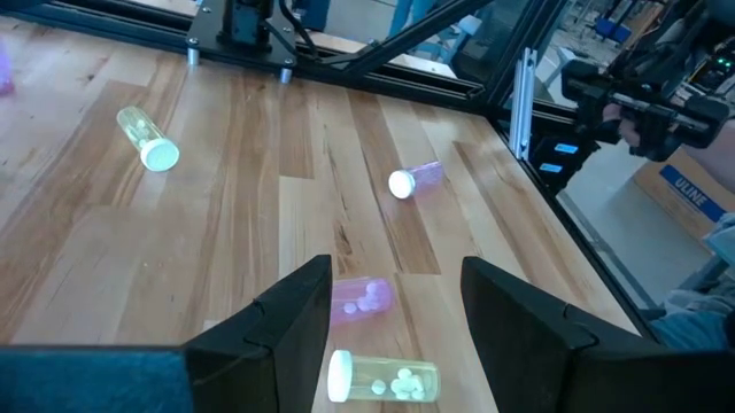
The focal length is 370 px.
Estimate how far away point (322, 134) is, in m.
0.40
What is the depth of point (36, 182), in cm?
25.1
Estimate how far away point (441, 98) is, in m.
0.54
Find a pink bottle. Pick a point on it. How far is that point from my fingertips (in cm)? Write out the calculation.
Where the fingertips would meet: at (404, 274), depth ≈ 11.0 cm
Pink bottle: at (361, 294), depth ≈ 23.9 cm
Ahead = object depth − fingertip depth = 23.9 − 11.0 = 12.9 cm
Right of the fingertips ≈ -1.6 cm
Down from the fingertips ≈ 3.5 cm
Straight-line distance = √(ahead² + right² + down²) = √(12.9² + (-1.6)² + 3.5²) = 13.5 cm
